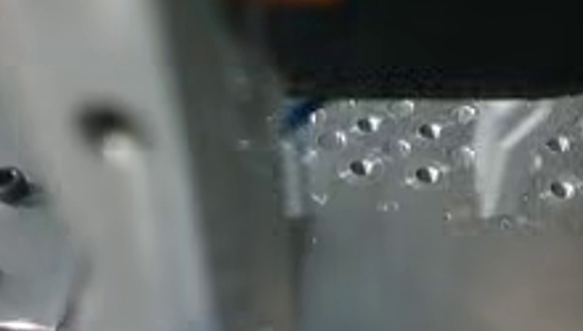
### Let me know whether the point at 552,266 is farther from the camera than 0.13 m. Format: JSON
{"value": true}

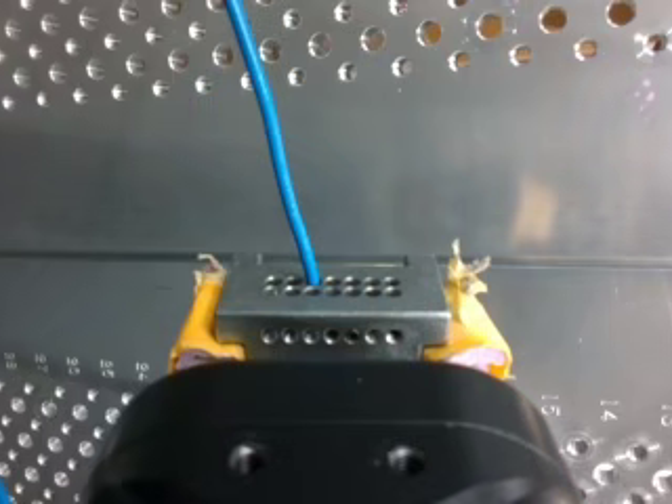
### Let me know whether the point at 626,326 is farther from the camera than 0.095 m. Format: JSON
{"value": true}

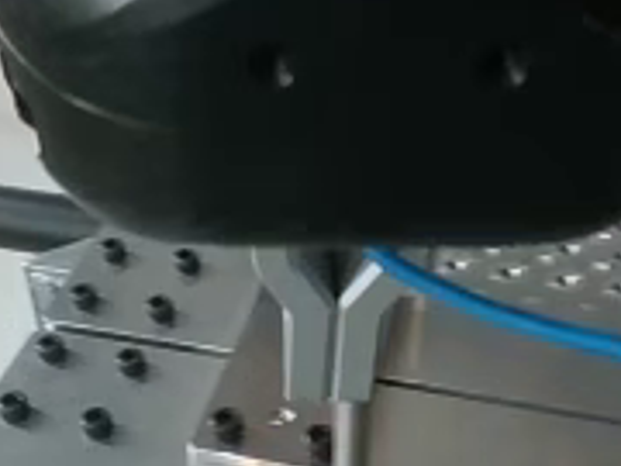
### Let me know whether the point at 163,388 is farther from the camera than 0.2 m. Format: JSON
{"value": true}

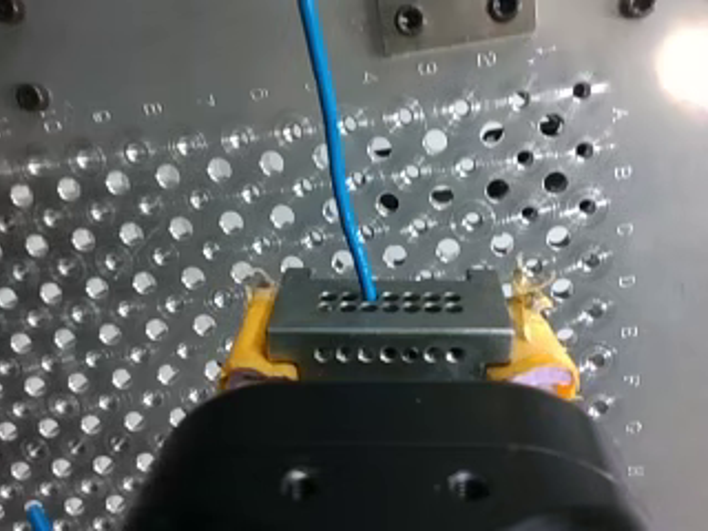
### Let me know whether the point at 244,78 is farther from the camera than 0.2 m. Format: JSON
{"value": true}

